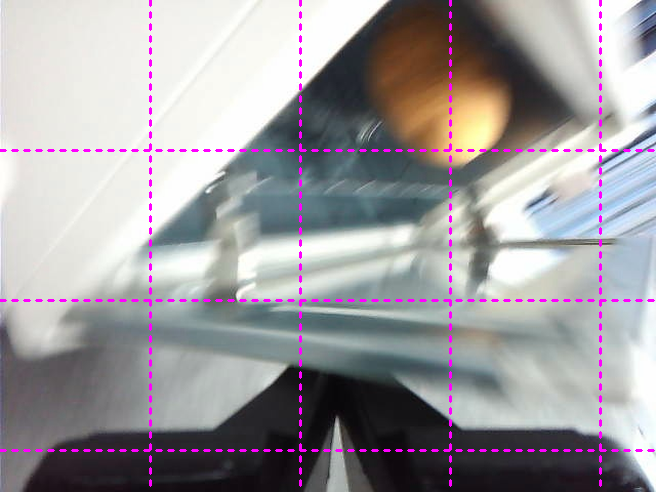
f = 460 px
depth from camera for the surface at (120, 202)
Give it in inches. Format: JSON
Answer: {"result_in": 4.5}
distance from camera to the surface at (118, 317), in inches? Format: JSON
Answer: {"result_in": 6.0}
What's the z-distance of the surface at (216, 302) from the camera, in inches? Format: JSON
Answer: {"result_in": 6.5}
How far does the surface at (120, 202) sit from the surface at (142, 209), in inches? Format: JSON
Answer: {"result_in": 0.3}
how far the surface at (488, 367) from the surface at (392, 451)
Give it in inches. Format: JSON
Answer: {"result_in": 1.9}
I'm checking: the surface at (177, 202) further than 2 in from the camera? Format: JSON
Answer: {"result": true}
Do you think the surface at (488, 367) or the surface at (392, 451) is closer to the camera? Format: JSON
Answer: {"result": "surface at (392, 451)"}
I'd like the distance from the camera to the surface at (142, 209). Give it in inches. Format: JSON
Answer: {"result_in": 4.4}
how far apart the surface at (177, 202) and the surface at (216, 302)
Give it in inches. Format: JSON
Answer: {"result_in": 2.4}
